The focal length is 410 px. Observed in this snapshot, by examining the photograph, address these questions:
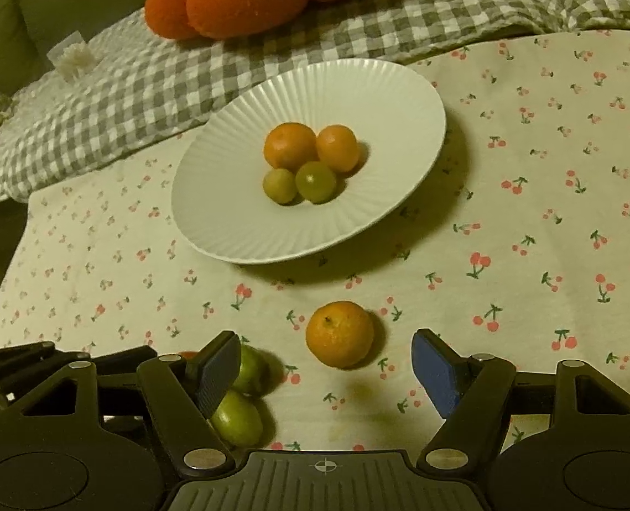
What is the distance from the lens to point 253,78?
15.55 inches

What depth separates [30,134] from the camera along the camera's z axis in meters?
0.515

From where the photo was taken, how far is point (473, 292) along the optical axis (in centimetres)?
21.9

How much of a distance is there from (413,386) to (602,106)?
0.261 meters

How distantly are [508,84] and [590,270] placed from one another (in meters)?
0.189

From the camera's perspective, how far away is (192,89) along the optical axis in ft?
1.354

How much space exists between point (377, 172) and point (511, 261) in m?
0.109

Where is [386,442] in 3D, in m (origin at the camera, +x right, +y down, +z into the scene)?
(0.035, 0.094, 0.190)

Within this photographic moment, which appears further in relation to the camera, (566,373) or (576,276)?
(576,276)

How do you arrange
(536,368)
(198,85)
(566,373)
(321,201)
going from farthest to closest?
(198,85) > (321,201) > (536,368) > (566,373)

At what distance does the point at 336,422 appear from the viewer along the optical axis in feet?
0.677

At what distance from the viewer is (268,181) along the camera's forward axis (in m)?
0.298

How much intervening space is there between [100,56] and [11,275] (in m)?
0.447

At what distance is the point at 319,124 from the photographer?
1.109 ft

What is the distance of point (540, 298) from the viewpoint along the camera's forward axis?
7.91 inches

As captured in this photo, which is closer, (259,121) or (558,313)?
(558,313)

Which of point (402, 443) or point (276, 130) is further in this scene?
point (276, 130)

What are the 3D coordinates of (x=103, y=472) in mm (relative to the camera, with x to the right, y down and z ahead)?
(-32, 33, 51)

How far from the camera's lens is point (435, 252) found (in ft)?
0.797

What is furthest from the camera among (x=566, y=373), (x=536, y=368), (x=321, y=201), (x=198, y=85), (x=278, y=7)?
(x=198, y=85)

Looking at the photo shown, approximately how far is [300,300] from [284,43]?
0.283 metres

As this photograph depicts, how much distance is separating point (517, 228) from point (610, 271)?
0.212 feet

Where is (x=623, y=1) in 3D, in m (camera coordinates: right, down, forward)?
(0.318, -0.259, 0.274)
